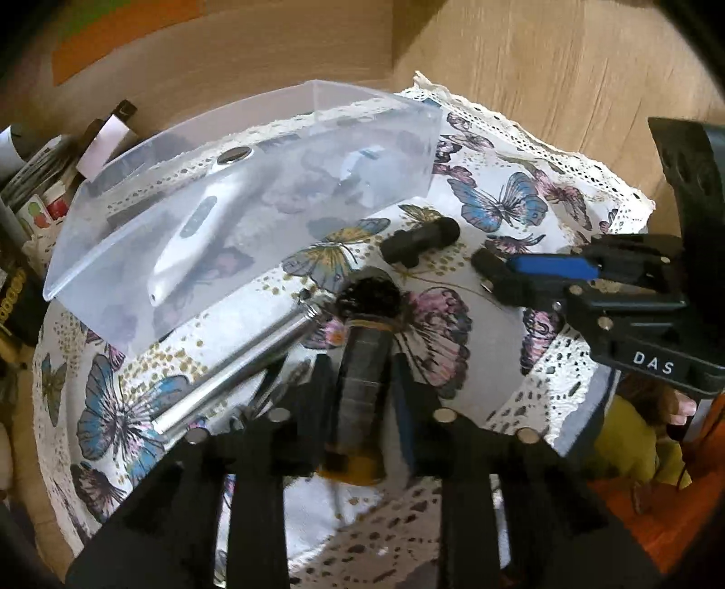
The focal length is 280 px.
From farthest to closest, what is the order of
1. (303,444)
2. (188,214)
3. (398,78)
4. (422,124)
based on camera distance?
(398,78), (422,124), (188,214), (303,444)

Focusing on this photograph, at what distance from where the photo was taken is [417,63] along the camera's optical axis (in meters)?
0.34

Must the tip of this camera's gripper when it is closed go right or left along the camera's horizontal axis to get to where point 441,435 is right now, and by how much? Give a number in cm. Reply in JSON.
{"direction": "right", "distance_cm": 2.3}

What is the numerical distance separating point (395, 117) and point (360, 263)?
0.306ft

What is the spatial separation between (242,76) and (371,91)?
23.1 centimetres

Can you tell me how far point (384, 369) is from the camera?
11.5cm

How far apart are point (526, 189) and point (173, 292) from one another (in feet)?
0.88

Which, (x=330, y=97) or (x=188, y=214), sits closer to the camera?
(x=188, y=214)

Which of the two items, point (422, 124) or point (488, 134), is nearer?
point (422, 124)

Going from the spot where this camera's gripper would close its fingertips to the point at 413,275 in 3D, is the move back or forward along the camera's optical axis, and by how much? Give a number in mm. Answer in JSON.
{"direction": "forward", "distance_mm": 33}

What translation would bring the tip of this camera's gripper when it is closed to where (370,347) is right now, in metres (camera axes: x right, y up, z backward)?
(0.003, 0.011, 0.011)

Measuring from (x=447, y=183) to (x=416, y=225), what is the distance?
74 millimetres

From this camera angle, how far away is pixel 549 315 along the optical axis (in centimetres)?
14.5

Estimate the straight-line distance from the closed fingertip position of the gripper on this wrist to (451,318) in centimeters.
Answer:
5.5

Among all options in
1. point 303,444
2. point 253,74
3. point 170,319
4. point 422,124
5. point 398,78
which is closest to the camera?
point 303,444

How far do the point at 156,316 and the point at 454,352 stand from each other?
0.525ft

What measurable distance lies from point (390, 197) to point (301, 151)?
0.09 metres

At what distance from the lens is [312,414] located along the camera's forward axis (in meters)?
0.08

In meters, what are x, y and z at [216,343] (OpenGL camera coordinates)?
(-0.078, -0.027, -0.133)

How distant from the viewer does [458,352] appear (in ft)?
0.44

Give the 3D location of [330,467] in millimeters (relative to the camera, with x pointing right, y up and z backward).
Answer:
(-13, -68, -93)

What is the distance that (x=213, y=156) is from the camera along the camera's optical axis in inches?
10.35

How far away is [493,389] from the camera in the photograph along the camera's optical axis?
4.69 inches

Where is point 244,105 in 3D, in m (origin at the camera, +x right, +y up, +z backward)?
(-0.113, 0.178, -0.203)

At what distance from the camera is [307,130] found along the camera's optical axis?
0.973 feet

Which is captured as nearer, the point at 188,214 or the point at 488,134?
the point at 188,214

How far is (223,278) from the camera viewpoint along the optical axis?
0.464ft
